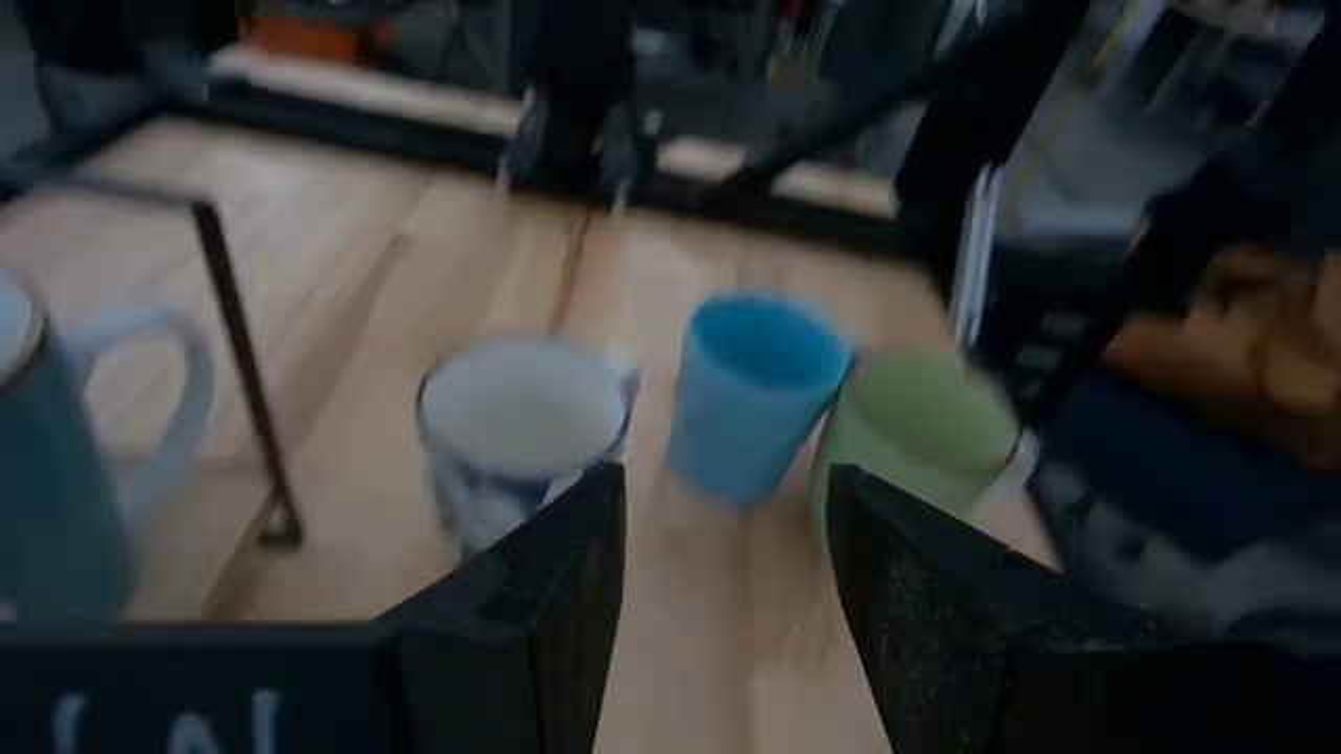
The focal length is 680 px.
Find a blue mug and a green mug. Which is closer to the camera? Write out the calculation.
Blue mug: at (765, 357), depth ~ 41.2 cm
Green mug: at (918, 426), depth ~ 37.4 cm
Comparison: 37.4 < 41.2
Closer to the camera: green mug
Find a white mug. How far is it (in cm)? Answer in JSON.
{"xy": [524, 409], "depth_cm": 28.4}
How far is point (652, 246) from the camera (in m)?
0.606
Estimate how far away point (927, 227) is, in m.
0.689
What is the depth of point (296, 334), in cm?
43.1
